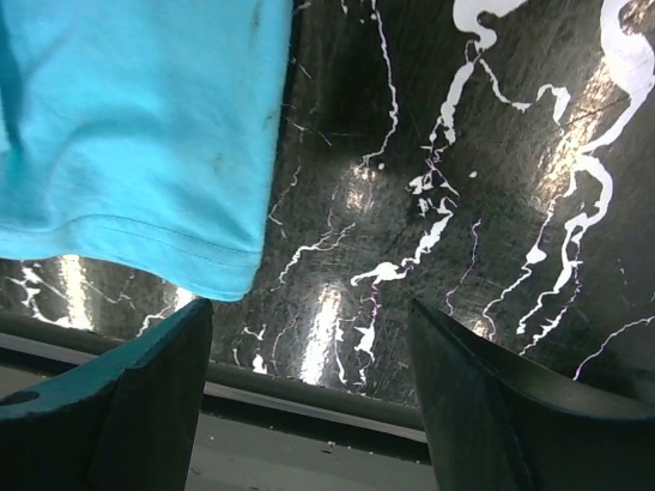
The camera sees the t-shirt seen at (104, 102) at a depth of 155 millimeters.
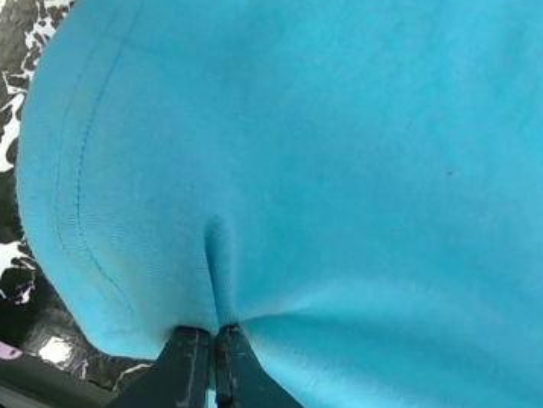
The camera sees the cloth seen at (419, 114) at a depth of 209 millimeters.
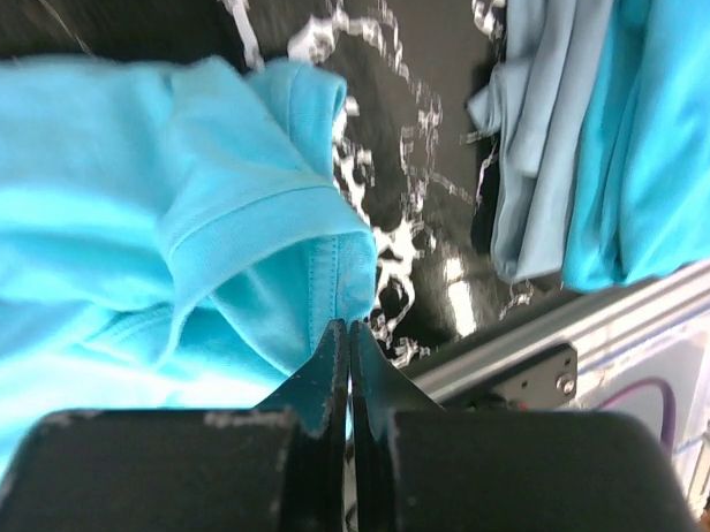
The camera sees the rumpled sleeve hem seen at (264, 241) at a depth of 153 millimeters.
